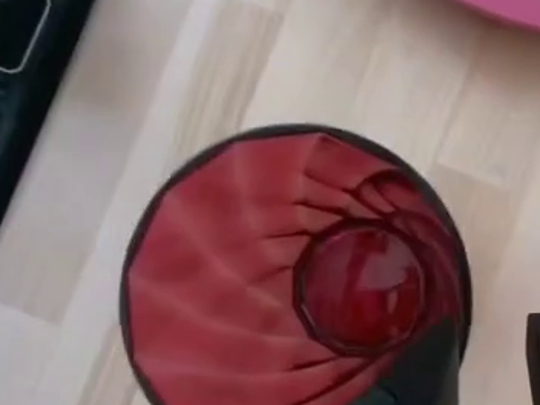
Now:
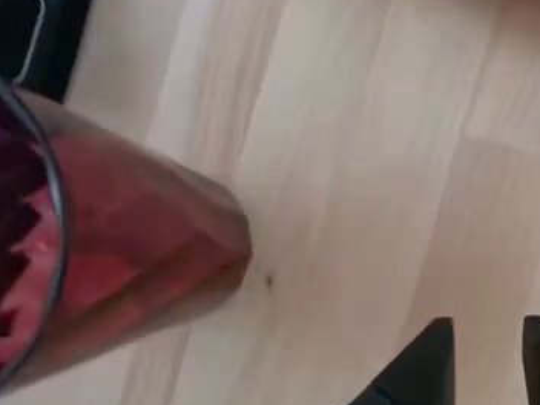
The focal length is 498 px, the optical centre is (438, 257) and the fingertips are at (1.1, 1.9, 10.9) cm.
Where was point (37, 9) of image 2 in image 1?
[43, 5]
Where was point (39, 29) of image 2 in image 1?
[42, 24]
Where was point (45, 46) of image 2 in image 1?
[46, 41]
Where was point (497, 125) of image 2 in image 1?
[466, 157]
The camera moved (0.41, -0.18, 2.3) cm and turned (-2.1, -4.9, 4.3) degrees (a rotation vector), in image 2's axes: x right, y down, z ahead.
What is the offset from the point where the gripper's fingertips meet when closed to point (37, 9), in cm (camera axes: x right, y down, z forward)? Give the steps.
Same point in image 1: (43, 5)
Lens distortion: small
With the camera's turn undone = (43, 5) rotated by (2.1, 4.9, -4.3) degrees = (85, 26)
Parallax in x = 85 - 37 = 48 px
Pixels from centre = 85 - 438 = -353 px
Depth = (focal length * move right - pixels from centre * move ahead) / parallax = (498 * 0.41 - (-353) * 2.3) / 48 = (204.18 - (-811.9)) / 48 = 1016.08 / 48 = 21.2 cm
Right of the camera ~ -17.3 cm
Down from the camera ~ -10.7 cm
From the fingertips = (right, down, depth) - fingertips = (-17.3, -10.7, 21.2) - (1.1, 1.9, 10.9) = (-18.4, -12.6, 10.3) cm
Between the fingers? no
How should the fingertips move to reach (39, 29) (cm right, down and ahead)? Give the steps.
Same point in image 1: (42, 24)
Lens distortion: small
With the camera's turn undone = (42, 24) rotated by (2.1, 4.9, -4.3) degrees = (86, 44)
Parallax in x = 86 - 39 = 47 px
Pixels from centre = 86 - 438 = -352 px
Depth = (focal length * move right - pixels from centre * move ahead) / parallax = (498 * 0.41 - (-352) * 2.3) / 47 = (204.18 - (-809.6)) / 47 = 1013.78 / 47 = 21.6 cm
Right of the camera ~ -17.6 cm
Down from the camera ~ -10.0 cm
From the fingertips = (right, down, depth) - fingertips = (-17.6, -10.0, 21.6) - (1.1, 1.9, 10.9) = (-18.7, -11.9, 10.7) cm
Between the fingers? no
